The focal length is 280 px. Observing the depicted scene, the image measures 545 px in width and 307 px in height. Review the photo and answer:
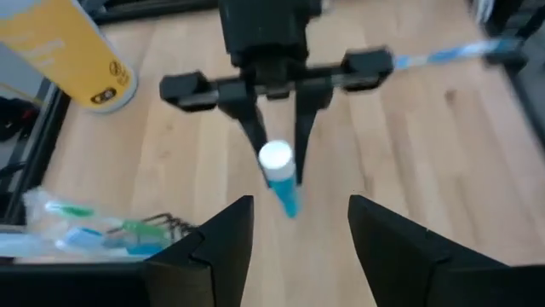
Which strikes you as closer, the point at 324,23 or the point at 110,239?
the point at 110,239

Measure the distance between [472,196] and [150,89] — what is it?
515mm

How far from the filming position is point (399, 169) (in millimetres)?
371

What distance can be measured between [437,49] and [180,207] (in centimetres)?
47.5

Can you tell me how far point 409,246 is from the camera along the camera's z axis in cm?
6.6

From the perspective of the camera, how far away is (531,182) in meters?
0.34

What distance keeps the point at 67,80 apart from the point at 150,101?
0.380 ft

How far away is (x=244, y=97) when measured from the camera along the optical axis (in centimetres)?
20.5

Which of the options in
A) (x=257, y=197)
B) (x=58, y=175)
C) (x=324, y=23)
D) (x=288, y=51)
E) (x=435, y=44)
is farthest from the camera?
(x=324, y=23)

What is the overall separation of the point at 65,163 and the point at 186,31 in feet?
1.04

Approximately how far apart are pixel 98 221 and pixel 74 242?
0.04 m

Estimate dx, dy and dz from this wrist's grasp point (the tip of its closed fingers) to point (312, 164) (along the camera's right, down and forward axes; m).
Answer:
(0.043, -0.008, 0.278)

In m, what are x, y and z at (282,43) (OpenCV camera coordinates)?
(0.005, -0.071, 0.172)

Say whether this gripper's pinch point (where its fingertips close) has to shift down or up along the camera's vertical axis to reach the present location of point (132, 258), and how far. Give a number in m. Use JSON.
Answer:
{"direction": "down", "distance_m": 0.068}

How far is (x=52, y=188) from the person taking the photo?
0.41 metres

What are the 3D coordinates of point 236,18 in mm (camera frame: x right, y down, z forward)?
(-24, -85, 170)

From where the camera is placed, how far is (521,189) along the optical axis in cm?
34.2

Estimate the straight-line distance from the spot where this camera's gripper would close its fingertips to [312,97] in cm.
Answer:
11.5

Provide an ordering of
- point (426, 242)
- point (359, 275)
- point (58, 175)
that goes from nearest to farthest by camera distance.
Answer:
point (426, 242) → point (359, 275) → point (58, 175)

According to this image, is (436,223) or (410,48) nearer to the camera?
(436,223)

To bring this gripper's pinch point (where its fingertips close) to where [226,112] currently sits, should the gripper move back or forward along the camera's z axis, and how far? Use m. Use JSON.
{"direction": "forward", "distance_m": 0.103}

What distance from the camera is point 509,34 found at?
454mm

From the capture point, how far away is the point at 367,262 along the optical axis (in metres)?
0.09

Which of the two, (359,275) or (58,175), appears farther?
(58,175)

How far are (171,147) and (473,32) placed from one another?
1.742ft

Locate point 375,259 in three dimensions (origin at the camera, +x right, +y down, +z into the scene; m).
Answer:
(0.031, 0.032, 0.084)

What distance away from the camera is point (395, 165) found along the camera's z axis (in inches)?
14.72
